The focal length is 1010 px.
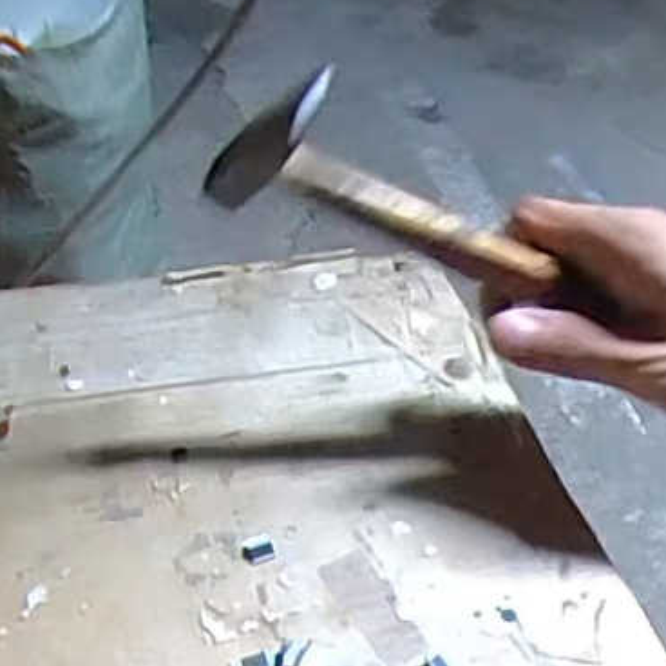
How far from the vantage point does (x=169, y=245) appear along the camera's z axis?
159.9cm

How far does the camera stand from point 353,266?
0.51 m

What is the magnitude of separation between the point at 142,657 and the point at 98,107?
90.8 centimetres

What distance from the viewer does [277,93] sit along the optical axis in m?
2.72

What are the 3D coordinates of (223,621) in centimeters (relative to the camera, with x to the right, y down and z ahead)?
(-3.8, 10.1, 35.0)

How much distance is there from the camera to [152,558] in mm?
368

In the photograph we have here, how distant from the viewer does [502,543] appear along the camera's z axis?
382 millimetres

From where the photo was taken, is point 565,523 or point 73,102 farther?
point 73,102

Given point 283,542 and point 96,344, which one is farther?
point 96,344

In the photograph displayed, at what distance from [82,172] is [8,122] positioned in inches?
4.33

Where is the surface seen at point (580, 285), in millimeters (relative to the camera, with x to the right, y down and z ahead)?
(90, -17, 375)

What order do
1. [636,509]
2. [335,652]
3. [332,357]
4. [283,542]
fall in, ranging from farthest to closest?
[636,509]
[332,357]
[283,542]
[335,652]

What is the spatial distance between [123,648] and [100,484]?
7.9 centimetres

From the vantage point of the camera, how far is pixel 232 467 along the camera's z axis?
406 mm

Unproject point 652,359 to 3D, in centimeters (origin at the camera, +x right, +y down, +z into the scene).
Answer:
(10.6, 0.9, 34.1)

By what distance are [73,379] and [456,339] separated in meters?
0.18

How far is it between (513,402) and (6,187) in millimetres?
876

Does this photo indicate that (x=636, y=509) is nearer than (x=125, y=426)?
No

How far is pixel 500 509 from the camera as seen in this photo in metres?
0.40

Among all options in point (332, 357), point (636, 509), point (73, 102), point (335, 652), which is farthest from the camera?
point (636, 509)

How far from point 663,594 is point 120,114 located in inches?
36.01

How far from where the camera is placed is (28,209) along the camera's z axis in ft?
3.91

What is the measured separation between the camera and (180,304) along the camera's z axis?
484mm
